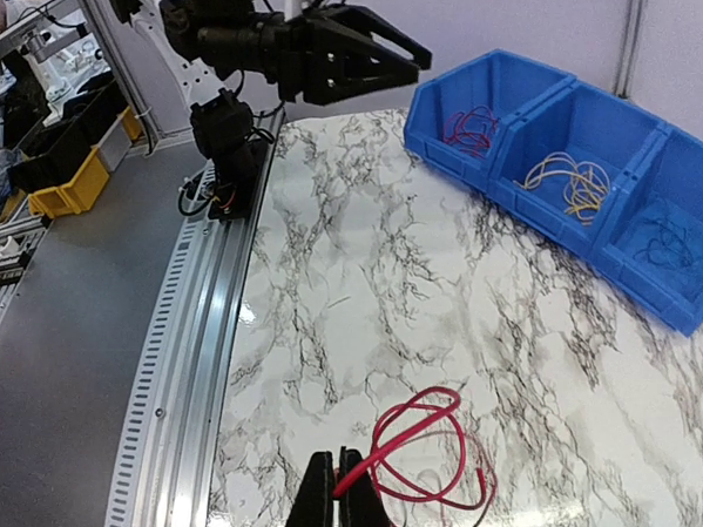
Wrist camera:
**Question:** For this photo, is the point at (139, 262) or the point at (149, 88) closer to the camera?
**Answer:** the point at (139, 262)

**Question:** What depth does the camera see the point at (257, 202) at?
**Answer:** 59.4 cm

**Question:** please estimate depth for the point at (25, 457)
**Answer:** 36.8 cm

**Question:** Is the point at (322, 56) nearer to the camera than the point at (270, 371), or the other way round?
**Answer:** the point at (322, 56)

**Question:** dist the point at (270, 371) to the point at (257, 202)?
**Answer:** 27.9 cm

**Question:** Work out how far the point at (318, 14) is from the camera's viewpoint.
**Answer:** 27.4 cm

